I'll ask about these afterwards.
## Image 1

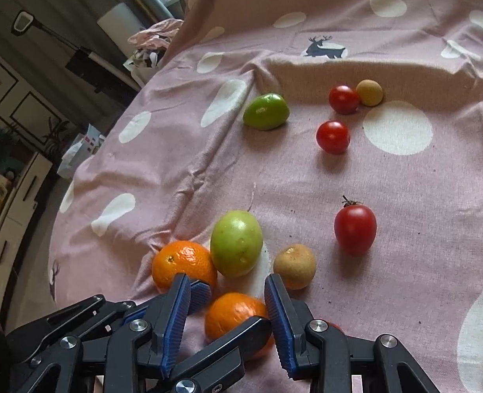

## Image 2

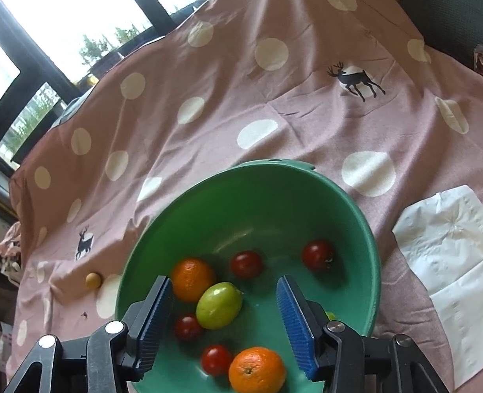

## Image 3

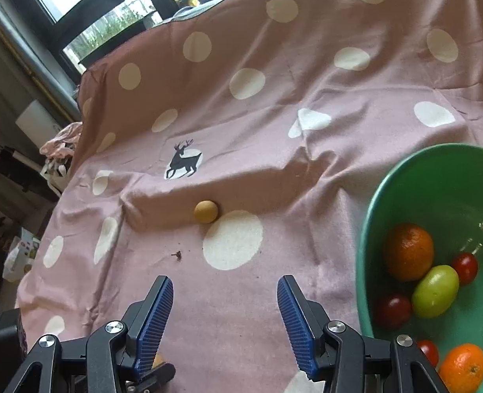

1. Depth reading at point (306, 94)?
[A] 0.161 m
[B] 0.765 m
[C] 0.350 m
C
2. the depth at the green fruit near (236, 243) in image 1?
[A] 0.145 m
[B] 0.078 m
A
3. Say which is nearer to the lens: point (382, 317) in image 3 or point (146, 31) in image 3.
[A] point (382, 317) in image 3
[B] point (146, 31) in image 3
A
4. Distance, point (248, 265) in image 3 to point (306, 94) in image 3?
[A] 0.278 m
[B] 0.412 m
A
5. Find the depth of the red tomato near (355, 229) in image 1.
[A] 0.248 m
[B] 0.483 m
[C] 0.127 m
C
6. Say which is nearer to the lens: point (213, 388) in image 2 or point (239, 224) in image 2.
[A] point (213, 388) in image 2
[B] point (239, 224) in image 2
A
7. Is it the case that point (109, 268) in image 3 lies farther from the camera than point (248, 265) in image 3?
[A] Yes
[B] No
A
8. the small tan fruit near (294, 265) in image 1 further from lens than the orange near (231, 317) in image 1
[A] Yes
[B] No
A
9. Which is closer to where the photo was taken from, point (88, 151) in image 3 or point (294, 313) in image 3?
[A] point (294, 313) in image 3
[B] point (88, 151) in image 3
A
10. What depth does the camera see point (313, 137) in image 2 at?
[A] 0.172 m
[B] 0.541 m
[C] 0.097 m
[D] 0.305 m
D
